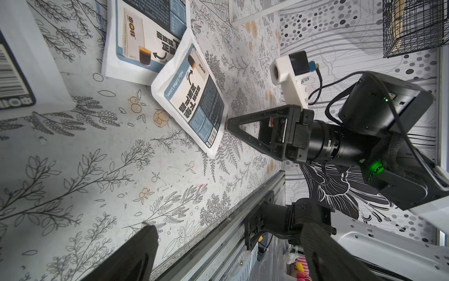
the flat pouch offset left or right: left 7.0 centimetres
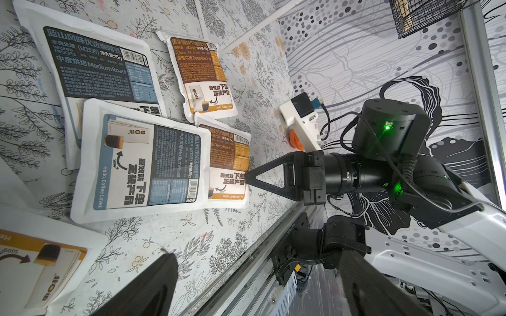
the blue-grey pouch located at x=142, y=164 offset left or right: left 11.5 centimetres
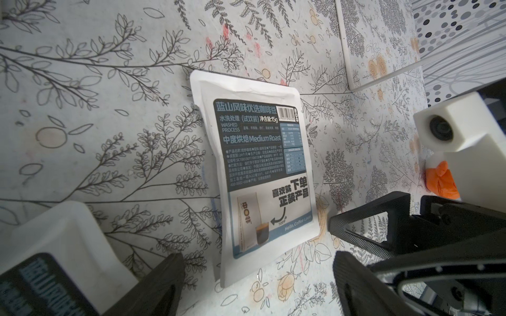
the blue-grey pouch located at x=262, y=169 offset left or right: right 0.5 centimetres
